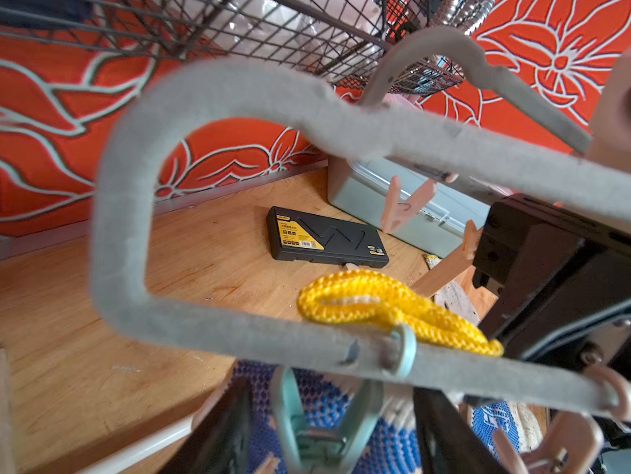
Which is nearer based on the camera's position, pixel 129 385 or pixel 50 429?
pixel 50 429

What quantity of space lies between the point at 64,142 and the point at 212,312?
0.310 m

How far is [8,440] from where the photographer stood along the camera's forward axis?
222mm

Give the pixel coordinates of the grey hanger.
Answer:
[117, 216]

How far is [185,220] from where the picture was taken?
1.325 feet

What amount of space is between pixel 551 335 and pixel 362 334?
0.231ft

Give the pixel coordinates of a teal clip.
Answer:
(325, 445)

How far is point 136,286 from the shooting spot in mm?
71

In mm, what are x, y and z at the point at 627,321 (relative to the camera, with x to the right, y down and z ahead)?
(120, 30, 99)

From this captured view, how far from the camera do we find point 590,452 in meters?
0.097

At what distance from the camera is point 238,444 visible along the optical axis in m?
0.072

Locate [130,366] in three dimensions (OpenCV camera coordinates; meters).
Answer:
(-0.179, 0.118, 0.281)

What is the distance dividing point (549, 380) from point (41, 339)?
0.368 metres

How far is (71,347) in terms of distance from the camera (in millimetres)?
269

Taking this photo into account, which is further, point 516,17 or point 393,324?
point 516,17

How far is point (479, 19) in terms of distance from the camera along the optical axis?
0.764ft

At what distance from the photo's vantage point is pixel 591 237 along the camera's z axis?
11.0 centimetres

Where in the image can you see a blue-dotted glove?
(395, 443)

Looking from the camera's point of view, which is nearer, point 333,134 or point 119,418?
point 333,134

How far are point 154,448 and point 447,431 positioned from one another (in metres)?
0.274
